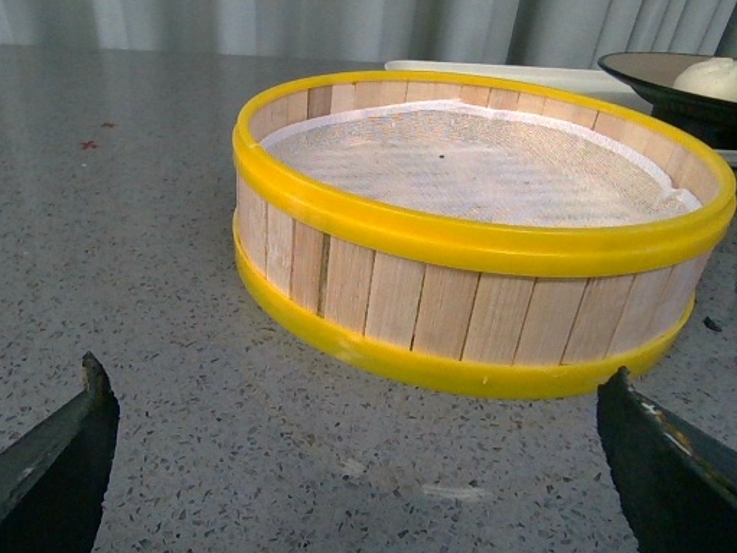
(1) Lateral shift needed to align the end effector with the plate @ <694, 119>?
Solution: 26.5 cm right
(2) how far till the fingertips are even with the plate @ <694, 119>
Solution: 32.1 cm
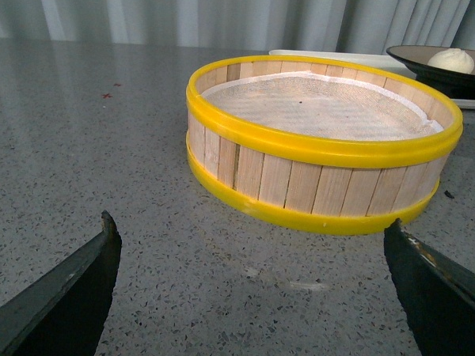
(3) Lateral shift needed to align the end effector with the plate @ <456, 81>?
Solution: 28.7 cm right
(4) how far till the fingertips are even with the plate @ <456, 81>
Solution: 31.9 cm
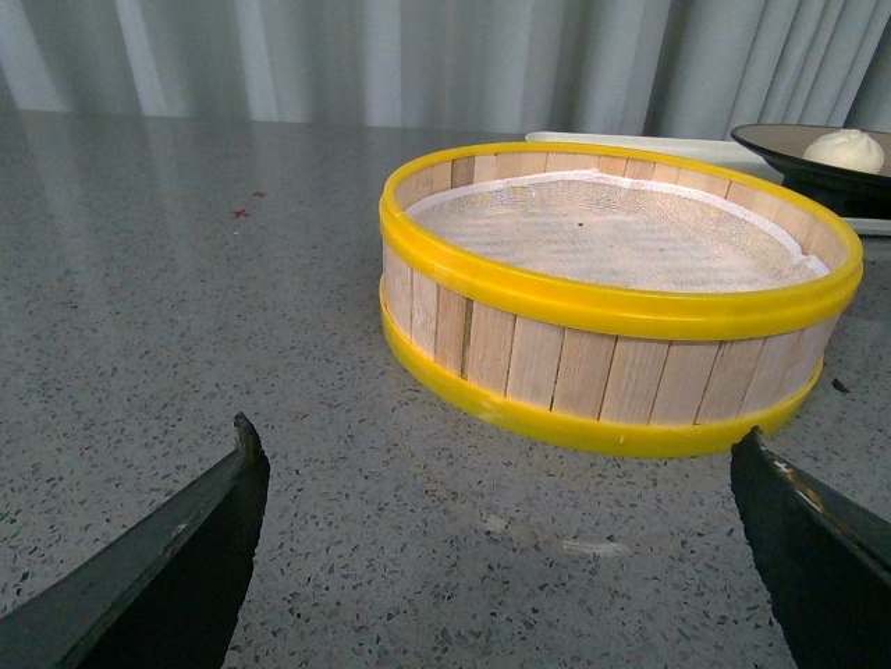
(5) Lateral shift needed to align the end effector with the plate @ <837, 181>?
Solution: 27.3 cm right
(6) how far till the fingertips are even with the plate @ <837, 181>
Solution: 32.2 cm
